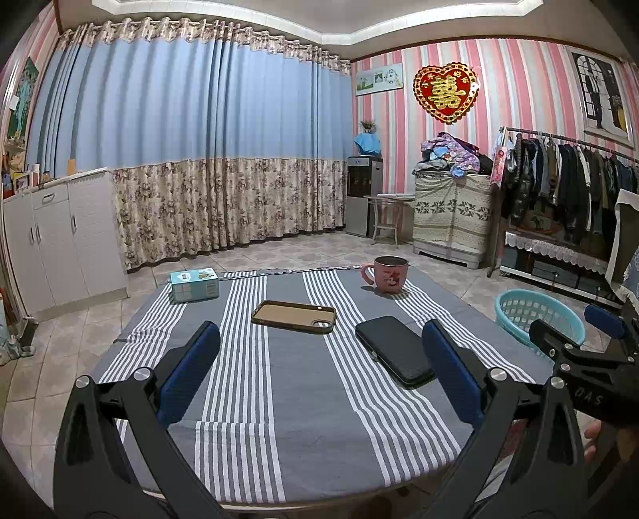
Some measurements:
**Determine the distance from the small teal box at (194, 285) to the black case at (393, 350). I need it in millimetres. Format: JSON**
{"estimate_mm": 406}

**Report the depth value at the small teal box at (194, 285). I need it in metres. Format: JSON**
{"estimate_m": 0.47}

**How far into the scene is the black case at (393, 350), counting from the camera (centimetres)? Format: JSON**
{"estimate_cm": 32}

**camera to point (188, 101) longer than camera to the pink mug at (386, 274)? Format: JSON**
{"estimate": true}

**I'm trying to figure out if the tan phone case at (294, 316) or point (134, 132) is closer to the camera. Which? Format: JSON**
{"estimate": "tan phone case at (294, 316)"}

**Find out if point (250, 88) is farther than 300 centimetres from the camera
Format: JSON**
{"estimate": false}

